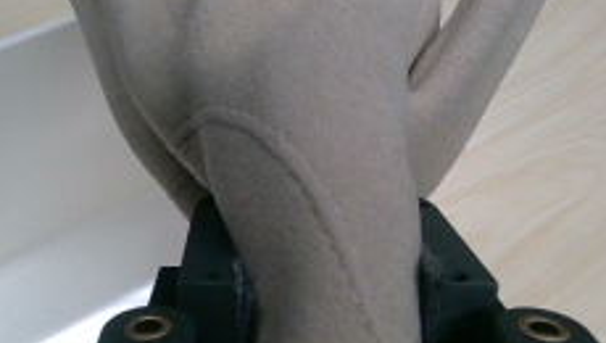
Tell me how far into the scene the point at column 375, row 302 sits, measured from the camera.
8.1cm

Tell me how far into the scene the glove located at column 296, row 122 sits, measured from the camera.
8.7cm

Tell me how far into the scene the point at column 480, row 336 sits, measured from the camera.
7.8cm

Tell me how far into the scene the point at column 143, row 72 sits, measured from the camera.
10.2cm

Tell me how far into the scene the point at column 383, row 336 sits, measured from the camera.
7.9cm

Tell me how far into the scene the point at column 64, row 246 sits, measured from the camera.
30.5cm

